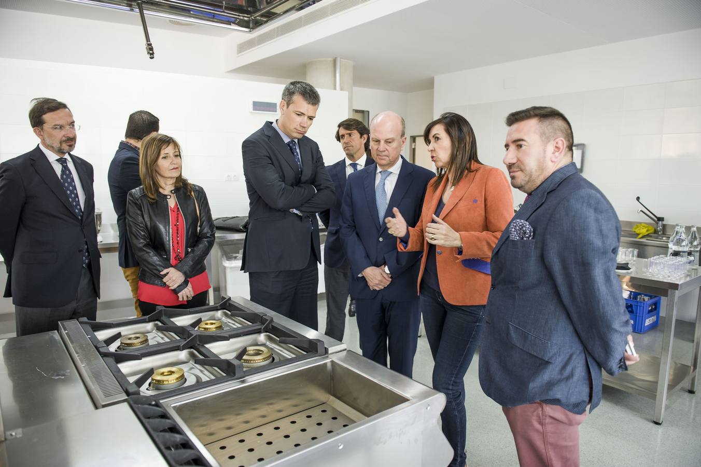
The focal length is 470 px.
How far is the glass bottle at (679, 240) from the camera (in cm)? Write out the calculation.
Edge pixels: (679, 224), (678, 256)
Actual span ≈ 22.3 cm
Apparent span = √((679 − 678)² + (256 − 224)²) = 32 px
Distance from the camera = focal length × actual span ÷ apparent span = 470 × 22.3 ÷ 32 = 327.5 cm
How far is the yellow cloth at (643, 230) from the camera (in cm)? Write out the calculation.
Edge pixels: (634, 233), (653, 225)
Actual span ≈ 20.8 cm
Apparent span = √((653 − 634)² + (233 − 225)²) = 21 px
Distance from the camera = focal length × actual span ÷ apparent span = 470 × 20.8 ÷ 21 = 465.5 cm
